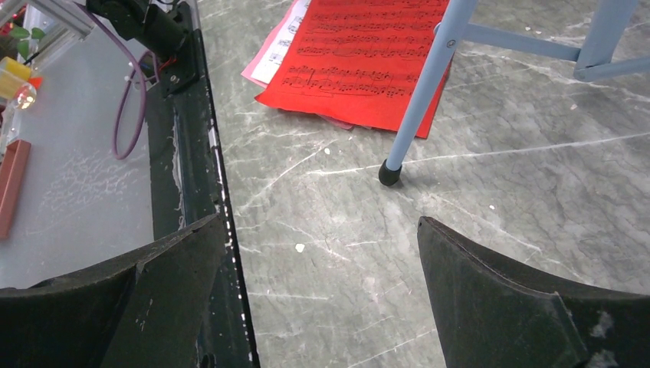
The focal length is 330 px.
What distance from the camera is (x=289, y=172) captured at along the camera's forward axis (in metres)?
0.376

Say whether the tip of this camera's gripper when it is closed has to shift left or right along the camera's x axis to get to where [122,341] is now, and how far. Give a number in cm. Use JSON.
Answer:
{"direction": "left", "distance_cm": 4.4}

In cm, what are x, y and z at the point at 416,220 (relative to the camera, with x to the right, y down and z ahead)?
(7.7, 3.4, 29.9)

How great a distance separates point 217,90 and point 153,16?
147mm

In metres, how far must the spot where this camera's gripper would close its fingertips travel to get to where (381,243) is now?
0.168

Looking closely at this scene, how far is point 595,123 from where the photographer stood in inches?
10.42

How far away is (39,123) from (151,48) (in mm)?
385

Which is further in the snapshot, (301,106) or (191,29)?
(191,29)

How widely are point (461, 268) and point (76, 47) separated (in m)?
0.950

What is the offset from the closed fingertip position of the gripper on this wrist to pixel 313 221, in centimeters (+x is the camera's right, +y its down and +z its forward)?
(-1.2, 2.1, 19.3)

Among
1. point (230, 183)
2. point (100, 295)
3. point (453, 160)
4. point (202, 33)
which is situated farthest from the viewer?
point (202, 33)

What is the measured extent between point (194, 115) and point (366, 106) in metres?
0.269

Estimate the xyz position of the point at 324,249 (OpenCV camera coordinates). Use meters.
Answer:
(-0.006, 0.066, 0.326)

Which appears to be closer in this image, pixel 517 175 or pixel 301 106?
pixel 517 175

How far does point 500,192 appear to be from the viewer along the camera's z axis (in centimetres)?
27.7

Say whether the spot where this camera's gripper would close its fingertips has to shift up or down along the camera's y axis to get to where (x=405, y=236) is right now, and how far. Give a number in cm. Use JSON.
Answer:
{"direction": "down", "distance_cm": 3.0}

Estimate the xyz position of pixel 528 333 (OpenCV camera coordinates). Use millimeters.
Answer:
(39, 29, 64)

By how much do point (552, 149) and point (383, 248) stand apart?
163 millimetres

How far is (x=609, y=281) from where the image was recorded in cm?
22.8

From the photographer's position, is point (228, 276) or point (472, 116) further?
point (228, 276)

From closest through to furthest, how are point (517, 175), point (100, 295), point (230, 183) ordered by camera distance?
point (100, 295), point (517, 175), point (230, 183)

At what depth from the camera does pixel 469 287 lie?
92 mm

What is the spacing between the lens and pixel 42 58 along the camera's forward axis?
805 mm

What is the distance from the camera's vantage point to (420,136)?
322mm

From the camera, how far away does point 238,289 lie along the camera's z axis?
1.155ft

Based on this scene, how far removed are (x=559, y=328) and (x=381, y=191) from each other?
26.6 cm

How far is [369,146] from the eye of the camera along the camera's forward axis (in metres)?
0.343
